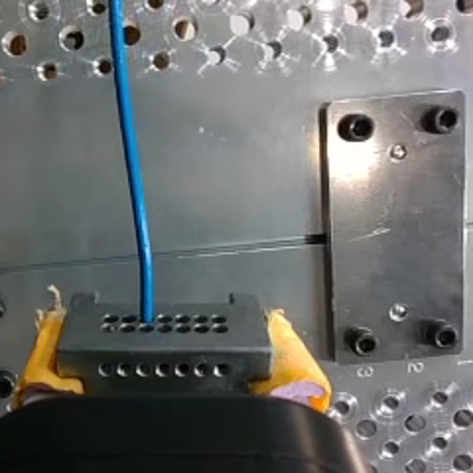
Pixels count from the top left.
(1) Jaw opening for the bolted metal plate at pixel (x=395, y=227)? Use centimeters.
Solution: 5.1 centimeters
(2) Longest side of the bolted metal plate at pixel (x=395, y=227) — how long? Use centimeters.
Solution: 10.0 centimeters
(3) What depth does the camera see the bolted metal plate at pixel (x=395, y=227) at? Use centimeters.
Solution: 22.2 centimeters
